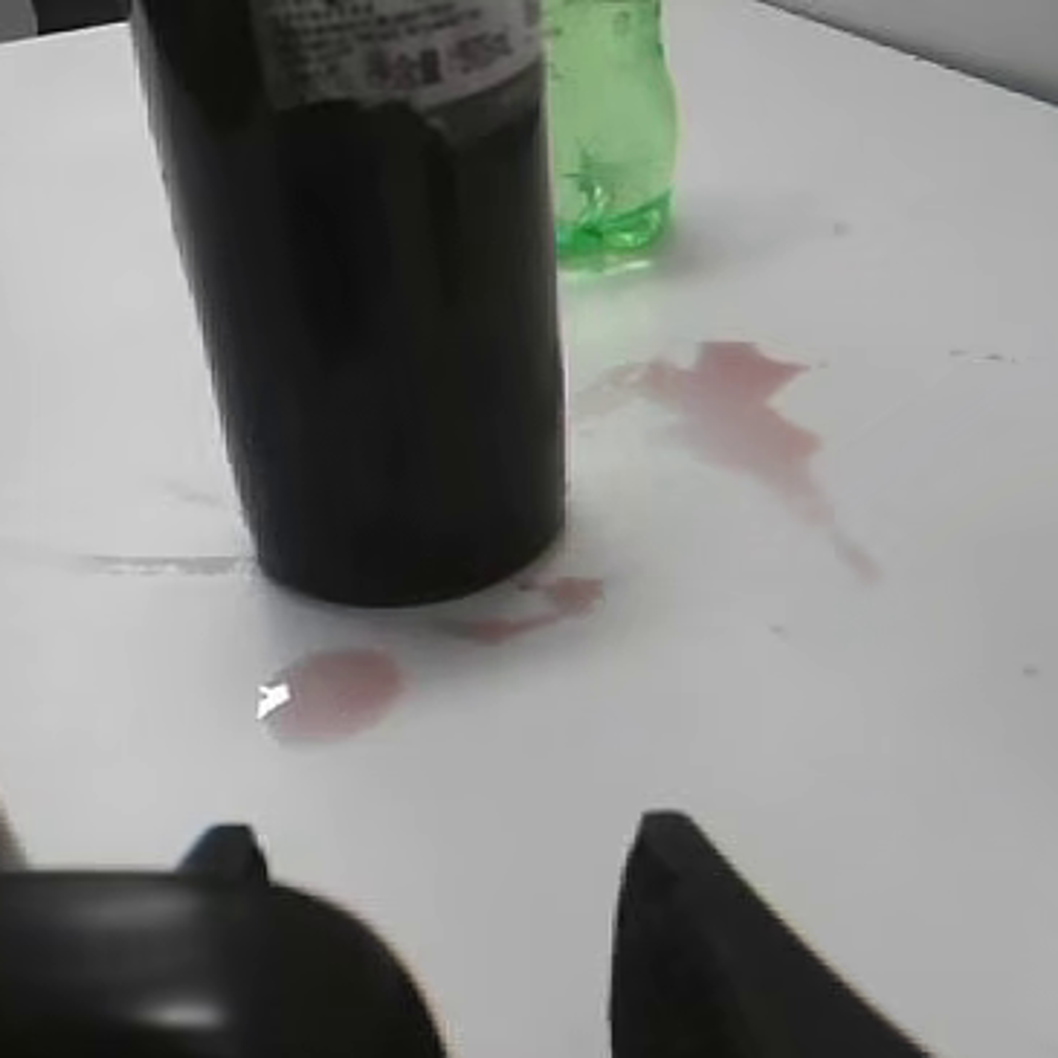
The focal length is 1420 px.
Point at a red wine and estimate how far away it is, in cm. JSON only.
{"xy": [355, 152], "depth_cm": 18.8}
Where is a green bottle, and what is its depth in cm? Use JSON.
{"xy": [613, 117], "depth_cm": 33.1}
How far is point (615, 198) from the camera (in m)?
0.34
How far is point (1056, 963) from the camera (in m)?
0.16
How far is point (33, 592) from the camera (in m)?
0.25
